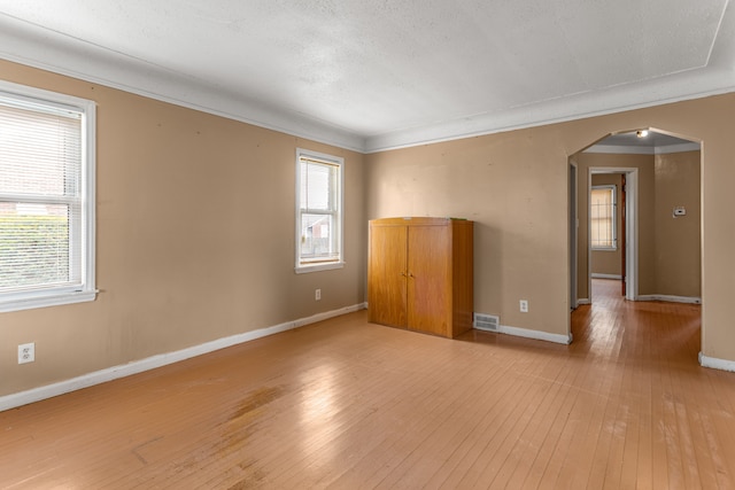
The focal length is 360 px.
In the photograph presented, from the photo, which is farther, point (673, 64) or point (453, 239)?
point (453, 239)

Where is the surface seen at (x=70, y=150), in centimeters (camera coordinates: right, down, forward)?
(-231, -73, 280)

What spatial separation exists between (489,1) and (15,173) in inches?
134

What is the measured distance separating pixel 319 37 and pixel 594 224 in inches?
366

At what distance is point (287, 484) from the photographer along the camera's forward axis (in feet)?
5.82

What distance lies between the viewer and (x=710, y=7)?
88.0 inches

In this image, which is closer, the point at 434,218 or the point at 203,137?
the point at 203,137

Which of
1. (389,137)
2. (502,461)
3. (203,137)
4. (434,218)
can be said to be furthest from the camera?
(389,137)

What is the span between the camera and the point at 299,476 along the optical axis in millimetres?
1837

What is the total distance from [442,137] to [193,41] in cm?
314

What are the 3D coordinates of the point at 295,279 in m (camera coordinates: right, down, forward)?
(-0.91, 0.44, 4.59)

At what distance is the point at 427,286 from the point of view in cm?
434

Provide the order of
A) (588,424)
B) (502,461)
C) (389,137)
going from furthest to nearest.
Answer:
1. (389,137)
2. (588,424)
3. (502,461)

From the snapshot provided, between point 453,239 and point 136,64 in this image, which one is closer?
point 136,64

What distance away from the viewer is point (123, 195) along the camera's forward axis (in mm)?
3051

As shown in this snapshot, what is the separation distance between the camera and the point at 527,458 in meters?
1.99

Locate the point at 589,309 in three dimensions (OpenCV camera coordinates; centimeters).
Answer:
(352, 102, 571)

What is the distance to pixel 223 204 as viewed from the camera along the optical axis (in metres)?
3.77

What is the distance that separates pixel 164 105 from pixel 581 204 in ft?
20.1

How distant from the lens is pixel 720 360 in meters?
3.20

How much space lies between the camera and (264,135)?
13.7 ft

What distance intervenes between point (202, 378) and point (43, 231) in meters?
1.65

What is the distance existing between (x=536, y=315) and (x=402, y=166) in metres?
2.65
